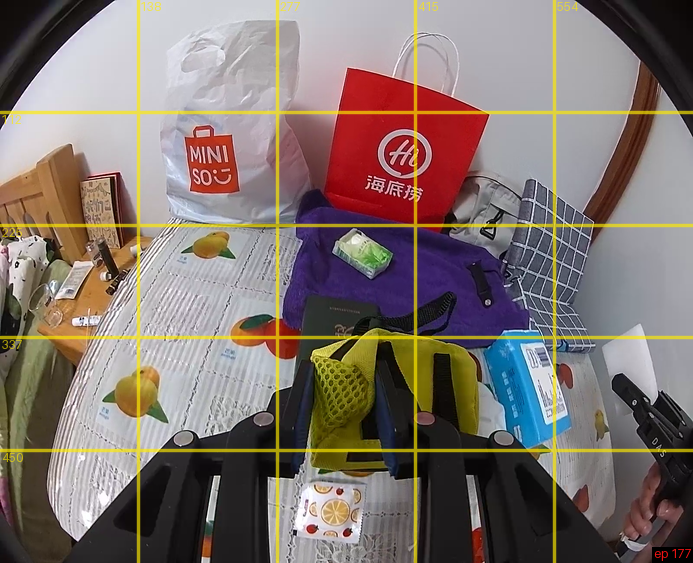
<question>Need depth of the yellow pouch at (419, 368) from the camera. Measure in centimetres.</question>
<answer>13.9 cm</answer>
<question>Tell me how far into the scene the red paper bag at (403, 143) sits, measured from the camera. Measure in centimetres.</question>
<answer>34.9 cm</answer>
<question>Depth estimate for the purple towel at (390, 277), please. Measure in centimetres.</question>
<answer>39.6 cm</answer>
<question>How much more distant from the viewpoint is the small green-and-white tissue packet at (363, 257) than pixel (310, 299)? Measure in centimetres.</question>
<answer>11.1 cm</answer>
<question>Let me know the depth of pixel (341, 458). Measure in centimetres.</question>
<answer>10.0 cm</answer>
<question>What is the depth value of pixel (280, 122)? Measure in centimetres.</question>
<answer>27.9 cm</answer>
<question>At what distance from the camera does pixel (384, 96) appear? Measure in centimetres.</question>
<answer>29.6 cm</answer>
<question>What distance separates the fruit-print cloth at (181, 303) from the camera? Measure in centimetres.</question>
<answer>29.8 cm</answer>
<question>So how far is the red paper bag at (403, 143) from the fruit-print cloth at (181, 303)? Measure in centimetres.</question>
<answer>39.0 cm</answer>
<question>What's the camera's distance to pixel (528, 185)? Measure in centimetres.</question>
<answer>35.9 cm</answer>
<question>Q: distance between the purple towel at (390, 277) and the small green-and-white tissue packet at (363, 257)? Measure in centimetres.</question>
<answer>5.3 cm</answer>
